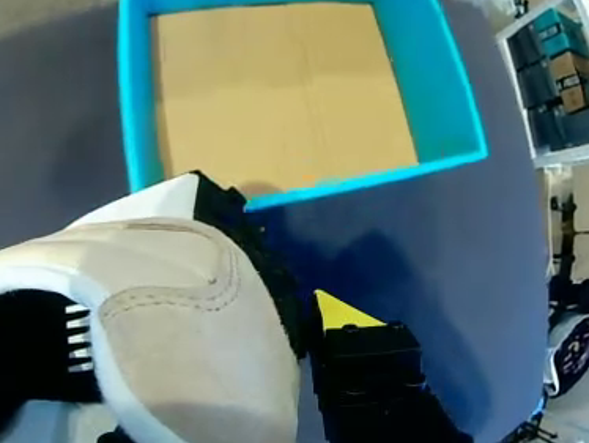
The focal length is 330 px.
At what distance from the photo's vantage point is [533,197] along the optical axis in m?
0.543

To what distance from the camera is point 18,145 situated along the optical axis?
0.330m

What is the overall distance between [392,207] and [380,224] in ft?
0.105

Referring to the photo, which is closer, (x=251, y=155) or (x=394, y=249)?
(x=251, y=155)

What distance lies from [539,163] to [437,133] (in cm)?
144.6

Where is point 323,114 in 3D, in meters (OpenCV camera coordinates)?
(0.040, -0.143, 0.429)

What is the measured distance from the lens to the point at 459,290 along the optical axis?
48.9cm

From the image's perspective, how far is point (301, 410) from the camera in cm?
42.8

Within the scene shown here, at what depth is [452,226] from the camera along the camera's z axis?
486mm

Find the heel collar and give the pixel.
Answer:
[180, 319]

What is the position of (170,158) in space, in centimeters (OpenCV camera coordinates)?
(-15.2, -7.4, 38.1)

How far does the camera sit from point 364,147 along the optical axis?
17.41 inches

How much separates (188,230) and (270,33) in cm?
41.9

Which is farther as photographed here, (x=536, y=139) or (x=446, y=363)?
(x=536, y=139)

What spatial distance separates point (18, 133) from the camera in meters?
0.329

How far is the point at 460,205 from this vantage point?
490 millimetres

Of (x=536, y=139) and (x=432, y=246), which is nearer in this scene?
(x=432, y=246)

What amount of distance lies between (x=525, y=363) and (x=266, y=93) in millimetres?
735
